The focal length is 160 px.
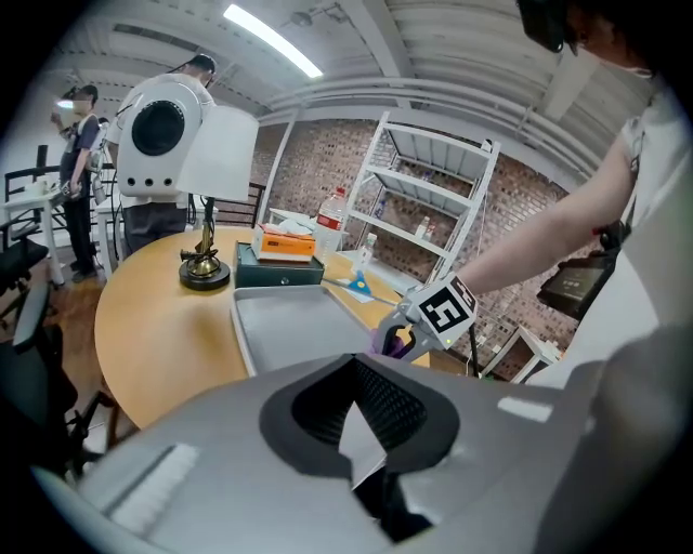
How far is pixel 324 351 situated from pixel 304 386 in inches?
9.22

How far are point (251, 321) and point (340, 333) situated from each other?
17.9 centimetres

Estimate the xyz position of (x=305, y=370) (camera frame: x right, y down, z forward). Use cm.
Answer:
(-2.5, 5.2, 8.1)

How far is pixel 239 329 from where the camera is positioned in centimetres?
23.0

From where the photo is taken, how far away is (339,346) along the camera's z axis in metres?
0.304

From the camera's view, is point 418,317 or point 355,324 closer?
point 418,317

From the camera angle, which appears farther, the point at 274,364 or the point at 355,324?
the point at 355,324

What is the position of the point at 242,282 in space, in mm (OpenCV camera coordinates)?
(-244, 15, 324)

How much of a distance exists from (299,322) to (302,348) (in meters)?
0.064

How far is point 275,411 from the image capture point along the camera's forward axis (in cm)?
4.7

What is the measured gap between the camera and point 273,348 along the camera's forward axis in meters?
0.243

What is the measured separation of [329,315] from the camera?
0.377 m

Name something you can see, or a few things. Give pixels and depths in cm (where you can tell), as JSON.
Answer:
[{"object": "wooden table", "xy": [153, 314]}, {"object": "blue squeegee", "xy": [353, 282]}, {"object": "tray", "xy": [291, 325], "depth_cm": 30.5}, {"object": "metal shelf rack", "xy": [433, 205]}, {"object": "green box", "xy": [278, 265]}]

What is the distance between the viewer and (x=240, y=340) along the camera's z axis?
0.708ft

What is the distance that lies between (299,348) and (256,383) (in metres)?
0.219

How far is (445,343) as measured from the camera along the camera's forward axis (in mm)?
192

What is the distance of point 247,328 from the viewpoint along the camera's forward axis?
0.255m

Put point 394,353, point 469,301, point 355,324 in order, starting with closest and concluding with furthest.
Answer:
point 469,301 → point 394,353 → point 355,324
